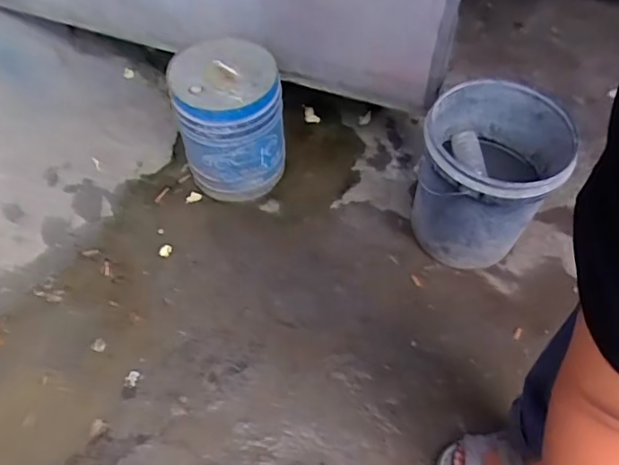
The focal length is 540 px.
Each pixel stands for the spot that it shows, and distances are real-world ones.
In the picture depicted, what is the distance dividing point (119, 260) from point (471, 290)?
2.996 feet

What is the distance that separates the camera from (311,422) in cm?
116.7

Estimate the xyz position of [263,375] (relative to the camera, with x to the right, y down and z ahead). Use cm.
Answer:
(-10.4, 32.2, 121.2)

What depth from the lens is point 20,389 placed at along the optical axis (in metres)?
1.212

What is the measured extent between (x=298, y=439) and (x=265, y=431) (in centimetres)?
7.1

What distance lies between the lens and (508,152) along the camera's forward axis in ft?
4.478

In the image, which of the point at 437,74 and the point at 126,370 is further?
the point at 437,74

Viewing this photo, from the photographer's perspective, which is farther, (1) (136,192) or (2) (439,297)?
(1) (136,192)

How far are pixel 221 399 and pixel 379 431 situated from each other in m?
0.351

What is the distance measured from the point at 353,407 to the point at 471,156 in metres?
0.659

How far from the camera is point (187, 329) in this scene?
1.279m

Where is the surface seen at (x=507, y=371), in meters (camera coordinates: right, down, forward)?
(0.440, 0.308, 1.197)

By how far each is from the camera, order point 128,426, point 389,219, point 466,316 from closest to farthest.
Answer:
point 128,426, point 466,316, point 389,219

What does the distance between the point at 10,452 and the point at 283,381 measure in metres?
0.614

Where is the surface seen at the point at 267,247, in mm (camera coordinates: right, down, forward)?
(-107, 38, 1382)

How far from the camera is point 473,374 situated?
4.006 feet

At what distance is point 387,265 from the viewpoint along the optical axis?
1.372 metres

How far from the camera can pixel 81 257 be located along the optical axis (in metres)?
1.409

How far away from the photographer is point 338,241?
1385 millimetres

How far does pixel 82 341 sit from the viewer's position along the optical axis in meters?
1.259

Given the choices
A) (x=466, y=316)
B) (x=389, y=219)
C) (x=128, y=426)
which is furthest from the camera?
(x=389, y=219)

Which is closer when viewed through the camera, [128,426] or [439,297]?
[128,426]

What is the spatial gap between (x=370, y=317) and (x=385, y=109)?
2.116ft
